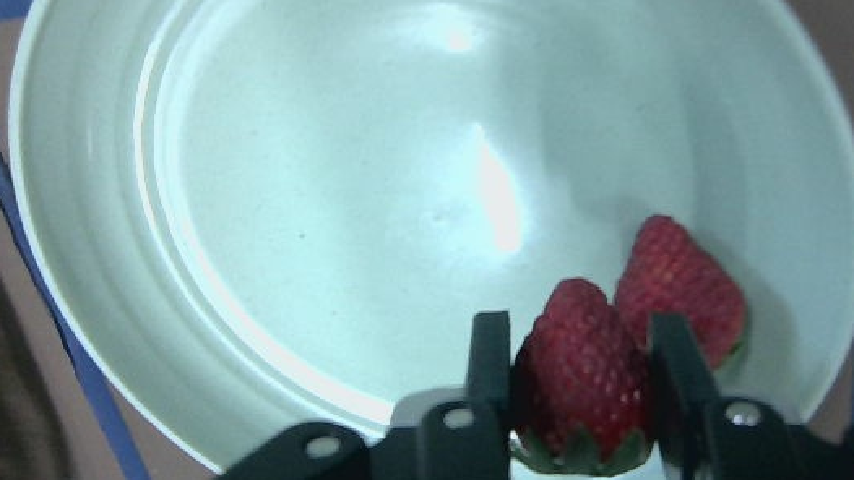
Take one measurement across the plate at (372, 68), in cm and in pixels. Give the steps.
Actual size ≈ 18.2 cm
Edge pixels: (11, 158), (833, 87)
Size in the image = √((833 - 11)² + (158 - 87)²) = 825 px
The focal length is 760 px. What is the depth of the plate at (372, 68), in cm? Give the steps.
Depth = focal length × actual size / size in the image = 760 × 18.2 / 825 = 16.8 cm
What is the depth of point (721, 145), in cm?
17.3
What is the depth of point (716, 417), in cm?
11.2
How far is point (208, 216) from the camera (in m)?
0.203
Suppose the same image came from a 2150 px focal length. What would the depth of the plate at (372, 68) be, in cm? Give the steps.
Depth = focal length × actual size / size in the image = 2150 × 18.2 / 825 = 47.4 cm
